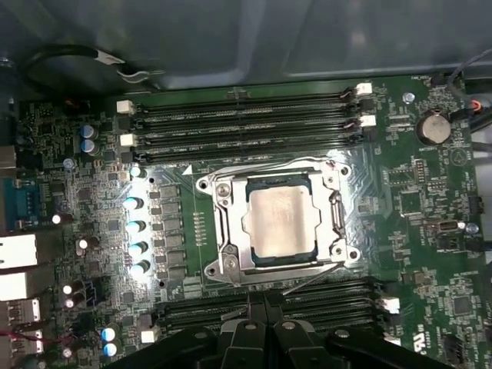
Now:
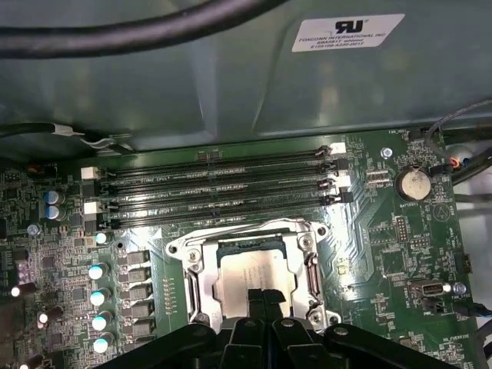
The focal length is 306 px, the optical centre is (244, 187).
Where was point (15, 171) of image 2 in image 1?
[50, 106]
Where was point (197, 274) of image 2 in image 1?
[226, 208]
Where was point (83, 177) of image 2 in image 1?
[118, 110]
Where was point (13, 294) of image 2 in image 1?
[53, 221]
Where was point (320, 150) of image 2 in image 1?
[346, 91]
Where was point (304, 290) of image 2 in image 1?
[327, 224]
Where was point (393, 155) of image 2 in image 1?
[415, 100]
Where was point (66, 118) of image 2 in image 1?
[107, 45]
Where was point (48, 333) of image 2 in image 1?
[85, 260]
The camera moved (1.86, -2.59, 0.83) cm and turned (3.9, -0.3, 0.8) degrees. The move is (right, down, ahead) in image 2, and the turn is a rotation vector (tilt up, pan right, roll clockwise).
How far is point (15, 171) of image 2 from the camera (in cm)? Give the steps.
In image 1: (50, 106)
Lens distortion: small
Corrected for the turn = (50, 106) rotated by (-3.9, 0.3, -0.8) degrees = (54, 131)
Parallax in y = 131 - 171 = -40 px
Pixels from centre = 131 - 187 = -56 px
Depth = (focal length × move down - pixels from centre × move ahead) / parallax = (306 × (-2.59) - (-56) × 0.83) / (-40) = (-792.54 - (-46.48)) / (-40) = -746.06 / (-40) = 18.7 cm
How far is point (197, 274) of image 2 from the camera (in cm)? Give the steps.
In image 1: (226, 208)
Lens distortion: small
Corrected for the turn = (226, 208) rotated by (-3.9, 0.3, -0.8) degrees = (228, 229)
Parallax in y = 229 - 274 = -45 px
Pixels from centre = 229 - 187 = 42 px
Depth = (focal length × move down - pixels from centre × move ahead) / parallax = (306 × (-2.59) - 42 × 0.83) / (-45) = (-792.54 - 34.86) / (-45) = -827.4 / (-45) = 18.4 cm
